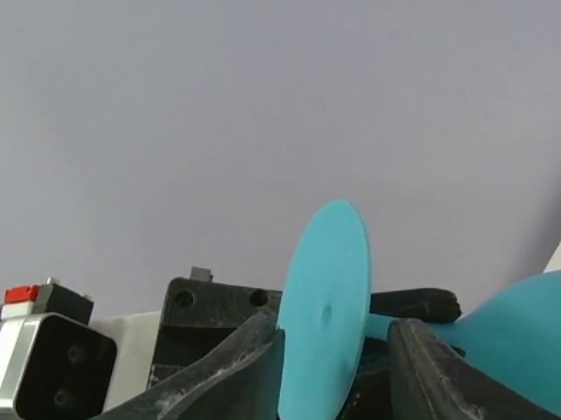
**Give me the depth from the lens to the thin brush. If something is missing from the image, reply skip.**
skip

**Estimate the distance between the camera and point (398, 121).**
0.612 meters

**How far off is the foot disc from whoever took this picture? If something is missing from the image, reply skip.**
0.163 meters

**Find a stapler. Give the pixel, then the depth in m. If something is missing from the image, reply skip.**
skip

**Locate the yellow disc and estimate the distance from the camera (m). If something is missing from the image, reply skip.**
skip

